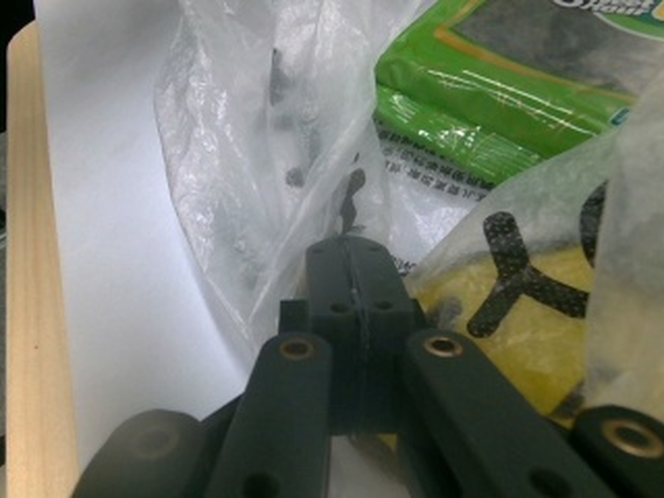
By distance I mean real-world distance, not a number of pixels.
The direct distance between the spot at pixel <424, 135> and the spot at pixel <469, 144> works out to 0.012 m.
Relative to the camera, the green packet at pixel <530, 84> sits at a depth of 0.116 m.
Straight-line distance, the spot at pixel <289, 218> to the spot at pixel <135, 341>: 0.056 m.
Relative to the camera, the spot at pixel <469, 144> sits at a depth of 0.117 m.
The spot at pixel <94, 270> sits 0.140 m from the camera.
